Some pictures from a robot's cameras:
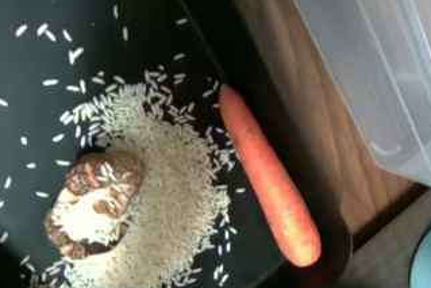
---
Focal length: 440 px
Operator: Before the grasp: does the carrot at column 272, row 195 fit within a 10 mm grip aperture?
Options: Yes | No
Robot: No
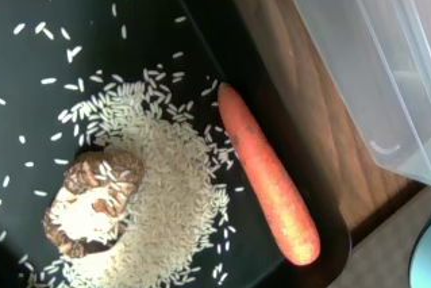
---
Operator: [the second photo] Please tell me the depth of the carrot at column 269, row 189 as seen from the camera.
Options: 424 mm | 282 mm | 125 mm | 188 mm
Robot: 282 mm
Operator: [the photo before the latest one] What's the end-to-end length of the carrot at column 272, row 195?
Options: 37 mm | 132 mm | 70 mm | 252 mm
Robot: 132 mm
